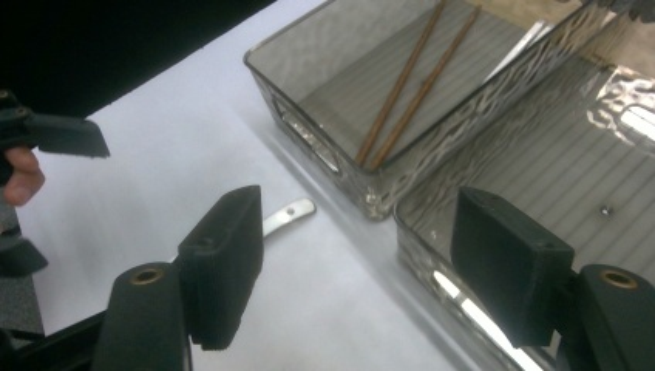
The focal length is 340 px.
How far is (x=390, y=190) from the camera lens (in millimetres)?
223

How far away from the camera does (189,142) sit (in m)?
0.334

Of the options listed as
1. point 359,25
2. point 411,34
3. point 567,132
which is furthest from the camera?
point 411,34

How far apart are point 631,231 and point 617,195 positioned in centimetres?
2.7

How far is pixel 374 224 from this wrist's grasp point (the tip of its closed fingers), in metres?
0.150

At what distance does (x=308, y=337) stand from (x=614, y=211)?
22.8 cm

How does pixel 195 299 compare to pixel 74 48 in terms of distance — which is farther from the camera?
pixel 74 48

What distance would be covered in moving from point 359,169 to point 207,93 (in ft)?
0.790

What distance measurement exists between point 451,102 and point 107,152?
27.0cm

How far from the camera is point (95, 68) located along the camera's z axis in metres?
0.463

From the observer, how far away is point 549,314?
2.70 inches

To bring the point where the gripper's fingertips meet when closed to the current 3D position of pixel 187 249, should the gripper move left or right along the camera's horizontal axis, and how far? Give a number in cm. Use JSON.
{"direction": "left", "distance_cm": 3.7}

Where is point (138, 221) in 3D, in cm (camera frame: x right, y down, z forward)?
(-16.8, 3.2, 29.8)

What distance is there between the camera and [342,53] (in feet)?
1.073

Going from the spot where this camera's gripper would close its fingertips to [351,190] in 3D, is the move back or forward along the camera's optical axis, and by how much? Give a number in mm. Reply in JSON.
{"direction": "forward", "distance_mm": 135}

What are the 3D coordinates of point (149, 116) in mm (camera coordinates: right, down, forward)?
(-193, -75, 362)

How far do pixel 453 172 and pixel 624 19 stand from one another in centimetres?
18.8

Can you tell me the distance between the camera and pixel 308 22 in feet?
0.920

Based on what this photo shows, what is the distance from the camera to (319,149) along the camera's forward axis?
256mm

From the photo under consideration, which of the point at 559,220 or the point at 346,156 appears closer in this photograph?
the point at 346,156

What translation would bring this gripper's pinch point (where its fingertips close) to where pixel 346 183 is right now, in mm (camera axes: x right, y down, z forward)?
(6, -8, 133)

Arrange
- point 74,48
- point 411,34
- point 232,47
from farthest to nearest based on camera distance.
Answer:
point 74,48, point 232,47, point 411,34

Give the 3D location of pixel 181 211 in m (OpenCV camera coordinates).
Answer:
(-0.129, 0.023, 0.296)

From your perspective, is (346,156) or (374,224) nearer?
(346,156)

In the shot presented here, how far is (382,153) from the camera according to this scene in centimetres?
27.5

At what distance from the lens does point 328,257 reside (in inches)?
9.92

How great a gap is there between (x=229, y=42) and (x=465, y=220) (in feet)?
1.285
